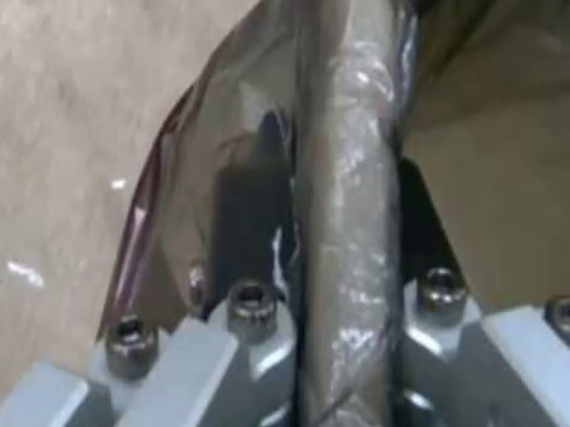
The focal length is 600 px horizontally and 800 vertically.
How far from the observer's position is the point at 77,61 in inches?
15.32

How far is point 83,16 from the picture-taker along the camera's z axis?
40.1 centimetres

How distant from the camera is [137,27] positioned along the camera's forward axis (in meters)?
0.418

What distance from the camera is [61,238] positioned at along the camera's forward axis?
352 mm

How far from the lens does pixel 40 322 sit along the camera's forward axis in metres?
0.334

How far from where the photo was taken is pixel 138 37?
1.366 ft

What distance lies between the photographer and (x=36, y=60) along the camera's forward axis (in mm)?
376

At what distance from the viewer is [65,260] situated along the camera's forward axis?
1.148 ft

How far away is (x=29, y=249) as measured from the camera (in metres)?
0.342
